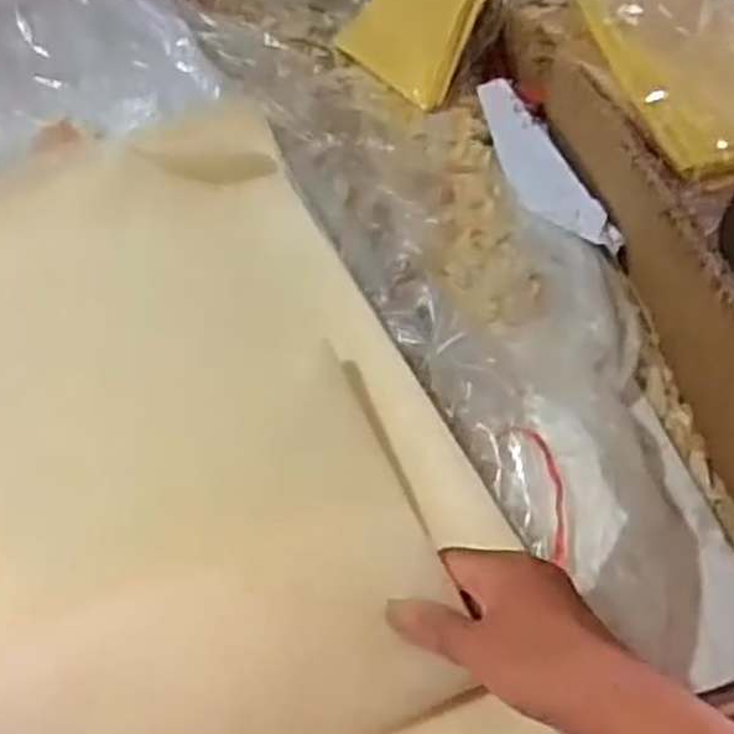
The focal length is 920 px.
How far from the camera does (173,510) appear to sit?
0.50m

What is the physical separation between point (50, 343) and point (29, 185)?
128 mm

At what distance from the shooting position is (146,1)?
2.287 feet

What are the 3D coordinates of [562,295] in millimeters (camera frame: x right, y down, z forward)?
(125, -46, 608)

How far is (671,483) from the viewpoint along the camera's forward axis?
53.9cm

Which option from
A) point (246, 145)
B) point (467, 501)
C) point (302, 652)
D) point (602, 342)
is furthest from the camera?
point (246, 145)

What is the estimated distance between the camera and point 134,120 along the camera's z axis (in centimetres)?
65.7

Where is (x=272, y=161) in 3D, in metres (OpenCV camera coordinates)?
(-0.067, -0.144, 0.643)

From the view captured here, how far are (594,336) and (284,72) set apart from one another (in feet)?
1.09

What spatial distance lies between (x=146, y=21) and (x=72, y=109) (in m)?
0.09

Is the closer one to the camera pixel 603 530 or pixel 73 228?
pixel 603 530

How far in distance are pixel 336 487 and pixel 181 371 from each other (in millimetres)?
137

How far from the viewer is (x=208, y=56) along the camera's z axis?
0.71 metres

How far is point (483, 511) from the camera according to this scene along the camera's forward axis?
1.664ft

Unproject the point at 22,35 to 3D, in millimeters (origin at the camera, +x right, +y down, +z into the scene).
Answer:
(-256, -246, 667)

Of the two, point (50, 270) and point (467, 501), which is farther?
point (50, 270)

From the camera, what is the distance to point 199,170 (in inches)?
25.01

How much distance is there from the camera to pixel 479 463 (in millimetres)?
523

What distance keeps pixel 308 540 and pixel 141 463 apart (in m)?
0.12

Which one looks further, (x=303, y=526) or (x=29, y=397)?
(x=29, y=397)

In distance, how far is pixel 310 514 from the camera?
0.49 meters

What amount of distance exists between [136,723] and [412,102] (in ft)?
1.68

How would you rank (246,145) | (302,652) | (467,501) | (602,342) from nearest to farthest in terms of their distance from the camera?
(302,652) < (467,501) < (602,342) < (246,145)
